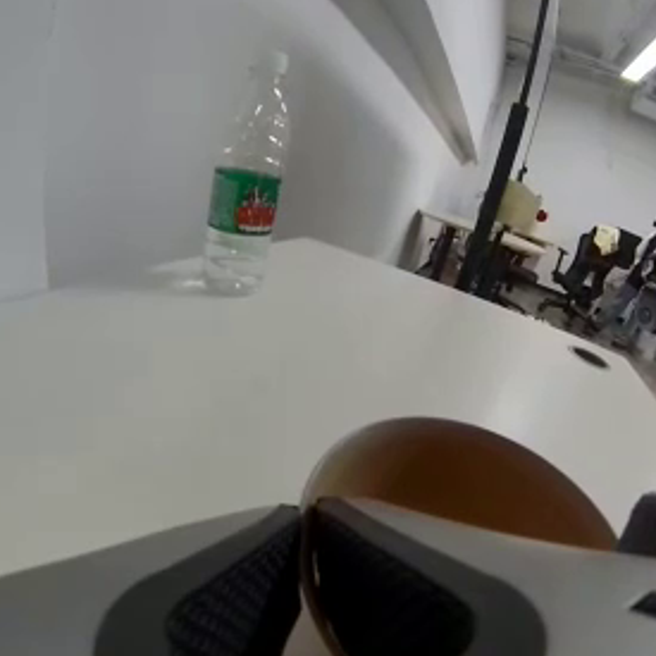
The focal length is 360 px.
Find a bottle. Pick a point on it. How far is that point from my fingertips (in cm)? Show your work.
Where the fingertips would meet: pixel (308, 495), depth ≈ 11.0 cm
Bottle: pixel (249, 172), depth ≈ 30.1 cm
Forward = object depth - fingertip depth = 30.1 - 11.0 = 19.1 cm
Right of the fingertips ≈ -3.9 cm
Down from the fingertips ≈ -19.4 cm
Straight-line distance = √(forward² + right² + down²) = √(19.1² + (-3.9)² + (-19.4)²) = 27.5 cm
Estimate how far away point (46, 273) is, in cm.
28.3
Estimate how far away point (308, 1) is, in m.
0.648
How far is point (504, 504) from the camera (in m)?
0.138
